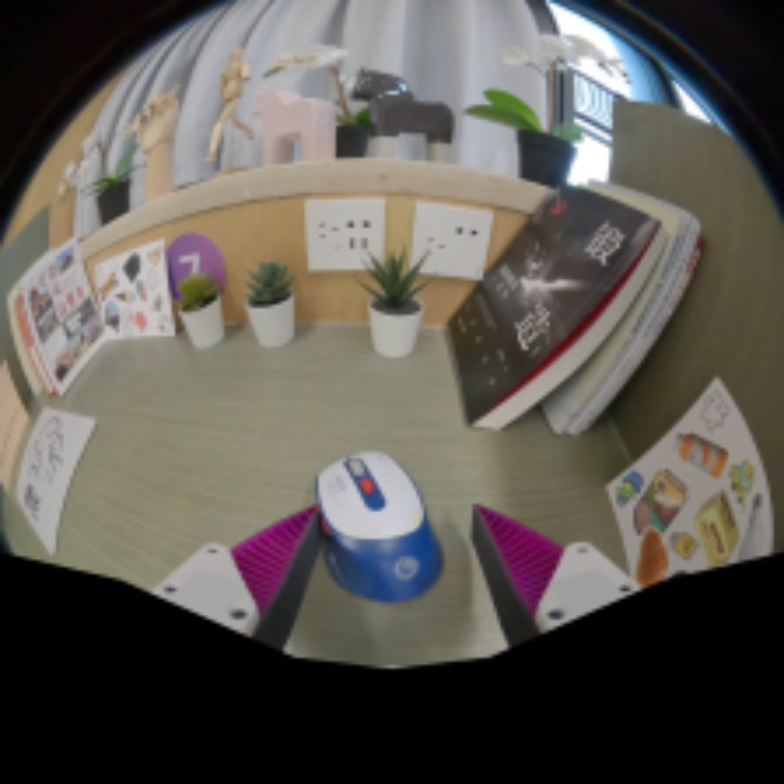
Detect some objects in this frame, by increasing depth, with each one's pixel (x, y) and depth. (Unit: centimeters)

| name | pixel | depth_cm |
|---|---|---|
| blue and white mouse | [379, 540] | 15.7 |
| black book | [575, 267] | 20.0 |
| white wall socket | [341, 232] | 30.3 |
| white wall socket | [456, 239] | 30.8 |
| small potted succulent | [201, 299] | 31.1 |
| small potted succulent | [271, 299] | 31.6 |
| small potted succulent | [393, 309] | 32.3 |

